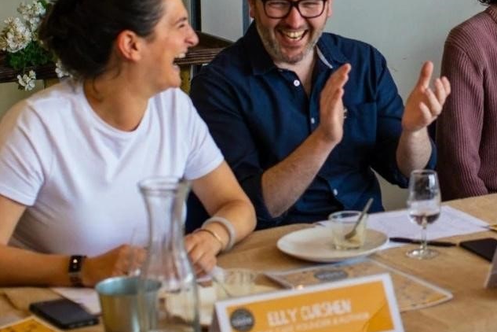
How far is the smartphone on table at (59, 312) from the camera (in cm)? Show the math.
Edge pixels: (29, 306), (98, 322)
Real size parallel to the image plane ≈ 10.3 cm
Size in the image = √((98 − 29)² + (322 − 306)²) = 71 px
Focal length ≈ 1130 px
Distance from the camera = focal length × real size / size in the image = 1130 × 10.3 / 71 = 163.9 cm
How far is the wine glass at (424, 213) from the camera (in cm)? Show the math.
Edge pixels: (424, 169), (424, 258)
Real size parallel to the image plane ≈ 14.9 cm
Size in the image = 258 − 169 = 89 px
Distance from the camera = focal length × real size / size in the image = 1130 × 14.9 / 89 = 189.2 cm
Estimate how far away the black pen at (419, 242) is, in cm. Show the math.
Edge pixels: (388, 239), (457, 245)
Real size parallel to the image plane ≈ 12.2 cm
Size in the image = √((457 − 388)² + (245 − 239)²) = 69 px
Distance from the camera = focal length × real size / size in the image = 1130 × 12.2 / 69 = 199.8 cm
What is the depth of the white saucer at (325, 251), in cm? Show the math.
Edge pixels: (277, 240), (385, 247)
Real size parallel to the image plane ≈ 18.6 cm
Size in the image = √((385 − 277)² + (247 − 240)²) = 108 px
Distance from the camera = focal length × real size / size in the image = 1130 × 18.6 / 108 = 194.6 cm
